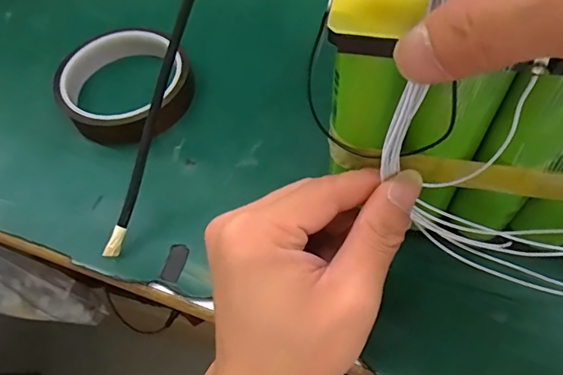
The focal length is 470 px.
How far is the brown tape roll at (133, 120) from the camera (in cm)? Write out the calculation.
Edges: (53, 86), (194, 86)
True span ≈ 10.1 cm
Span in the image = 194 - 53 = 141 px
Distance = focal length × true span / span in the image = 470 × 10.1 / 141 = 33.7 cm
